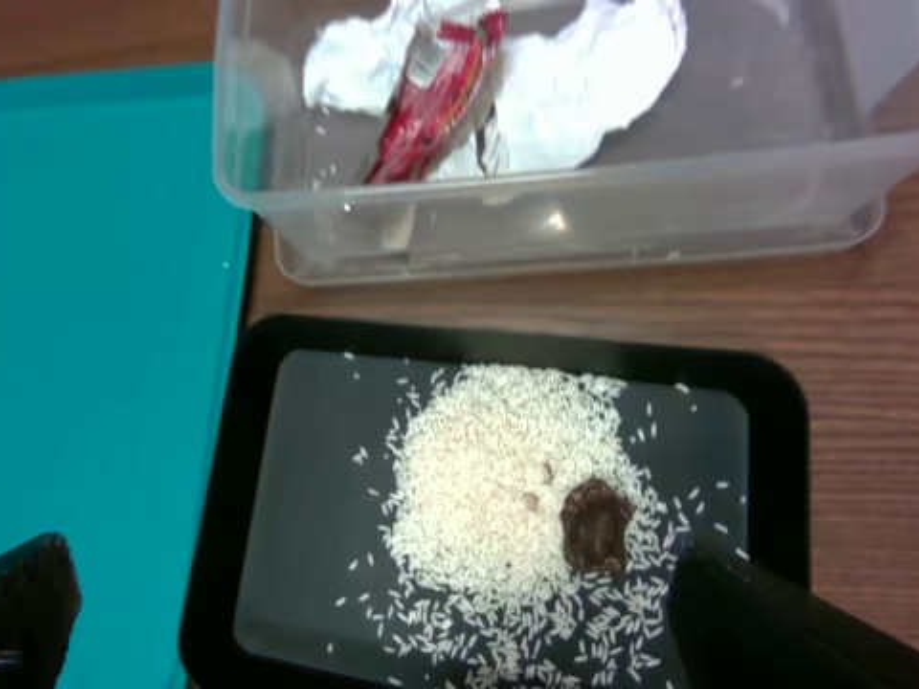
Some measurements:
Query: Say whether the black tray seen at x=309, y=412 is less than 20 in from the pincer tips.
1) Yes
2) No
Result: 1
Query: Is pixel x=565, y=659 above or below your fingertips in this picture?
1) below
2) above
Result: 1
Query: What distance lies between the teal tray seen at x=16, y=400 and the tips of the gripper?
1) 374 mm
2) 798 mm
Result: 1
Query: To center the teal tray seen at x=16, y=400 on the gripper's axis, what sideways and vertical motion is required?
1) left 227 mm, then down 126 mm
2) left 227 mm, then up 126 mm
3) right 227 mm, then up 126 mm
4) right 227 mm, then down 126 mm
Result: 1
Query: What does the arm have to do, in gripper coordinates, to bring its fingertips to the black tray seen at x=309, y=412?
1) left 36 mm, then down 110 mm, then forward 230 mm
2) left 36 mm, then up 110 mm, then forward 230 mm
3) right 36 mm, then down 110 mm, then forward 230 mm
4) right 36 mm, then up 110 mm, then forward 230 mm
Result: 1
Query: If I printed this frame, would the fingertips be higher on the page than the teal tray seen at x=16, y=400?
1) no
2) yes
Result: 1
